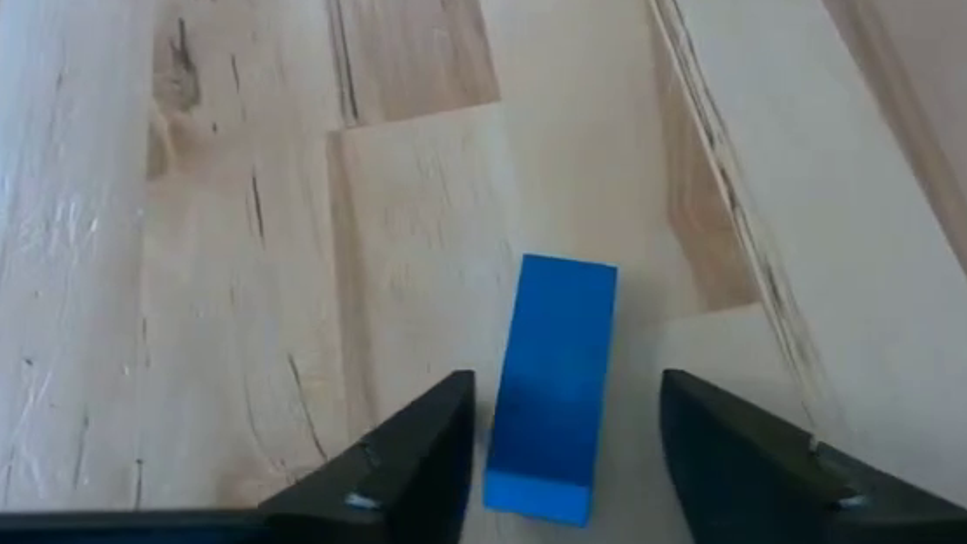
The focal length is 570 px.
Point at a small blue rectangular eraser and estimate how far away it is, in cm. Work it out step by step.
Pixel: (551, 387)
Edges: (534, 516), (570, 260)
Size in the image = √((570 - 534)² + (516 - 260)²) = 259 px
True size ≈ 4.4 cm
Distance from the camera = focal length × true size / size in the image = 570 × 4.4 / 259 = 9.7 cm
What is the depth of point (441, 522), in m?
0.08
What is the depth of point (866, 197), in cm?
12.3
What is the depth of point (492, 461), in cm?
9.0
